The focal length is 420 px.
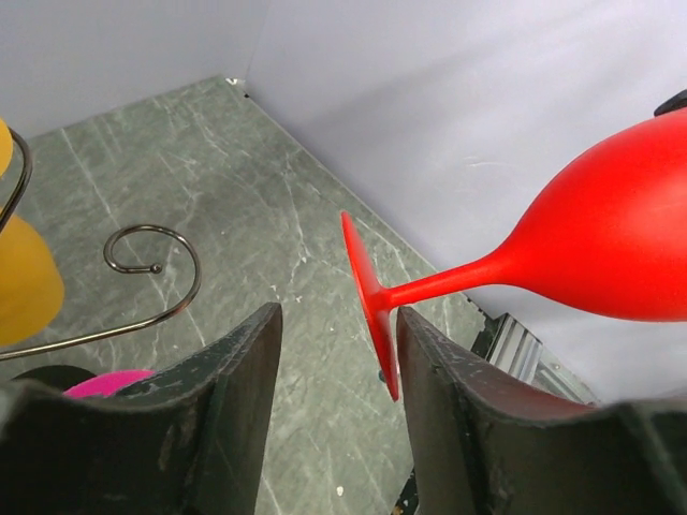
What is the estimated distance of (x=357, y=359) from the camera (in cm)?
62.9

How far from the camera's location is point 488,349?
0.776m

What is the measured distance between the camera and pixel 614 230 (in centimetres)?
13.7

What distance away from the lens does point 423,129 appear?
28.09 inches

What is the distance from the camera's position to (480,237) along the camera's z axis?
76.9 cm

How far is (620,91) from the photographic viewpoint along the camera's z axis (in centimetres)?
53.6

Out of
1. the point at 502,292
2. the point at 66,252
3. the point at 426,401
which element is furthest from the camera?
the point at 502,292

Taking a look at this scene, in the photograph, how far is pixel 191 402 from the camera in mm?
69

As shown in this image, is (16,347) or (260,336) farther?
(16,347)

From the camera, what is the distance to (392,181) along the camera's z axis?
80.6 centimetres

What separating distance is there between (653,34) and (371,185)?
477mm

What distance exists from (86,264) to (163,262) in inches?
3.61

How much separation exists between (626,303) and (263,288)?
1.717 feet

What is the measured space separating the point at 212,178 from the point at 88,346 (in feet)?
1.044

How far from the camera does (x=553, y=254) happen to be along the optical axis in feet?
0.488

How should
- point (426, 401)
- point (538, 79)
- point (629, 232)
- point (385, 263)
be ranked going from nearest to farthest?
point (426, 401) < point (629, 232) < point (538, 79) < point (385, 263)

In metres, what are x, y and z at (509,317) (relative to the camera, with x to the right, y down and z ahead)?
(0.331, 0.113, 0.831)

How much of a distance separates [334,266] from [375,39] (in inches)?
14.74

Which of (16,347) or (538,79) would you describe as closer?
(16,347)

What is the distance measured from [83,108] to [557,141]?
2.305 feet

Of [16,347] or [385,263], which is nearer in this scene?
[16,347]

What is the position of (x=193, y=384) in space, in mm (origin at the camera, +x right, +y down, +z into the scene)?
(-28, 24, 79)

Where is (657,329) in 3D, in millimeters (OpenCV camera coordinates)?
(523, 116, 690)
